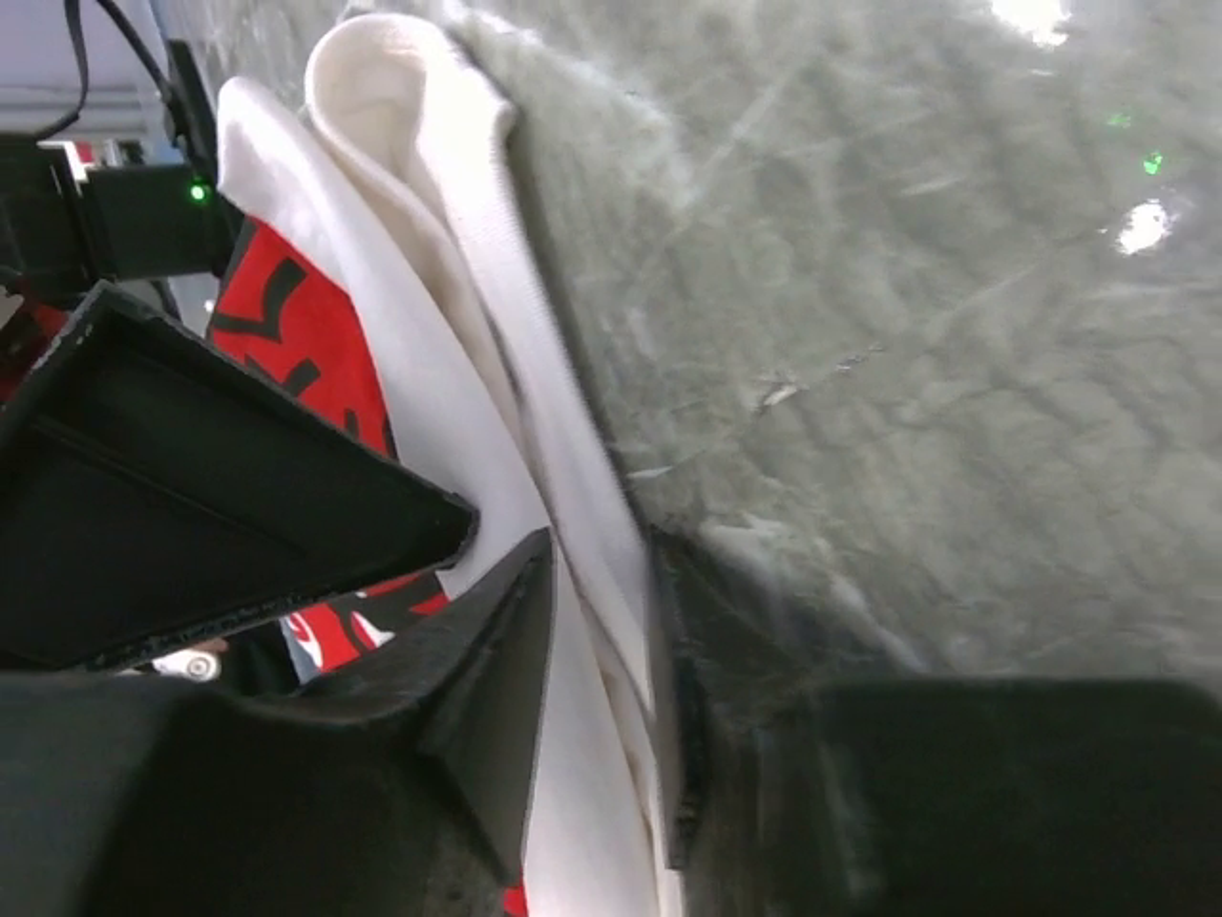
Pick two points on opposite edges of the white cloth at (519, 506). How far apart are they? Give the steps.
True size ≈ 19.2 cm
Endpoints: (321, 43), (662, 839)
Size in the image = √((662 − 321)² + (839 − 43)²) = 866 px
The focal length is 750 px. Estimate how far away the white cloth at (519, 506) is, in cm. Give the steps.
Distance from the camera = focal length × true size ÷ size in the image = 750 × 19.2 ÷ 866 = 16.6 cm
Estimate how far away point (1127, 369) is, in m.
0.07
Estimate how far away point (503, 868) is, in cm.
9.7
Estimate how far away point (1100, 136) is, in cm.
7.0
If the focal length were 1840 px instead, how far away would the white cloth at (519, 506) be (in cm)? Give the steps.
Distance from the camera = focal length × true size ÷ size in the image = 1840 × 19.2 ÷ 866 = 40.8 cm
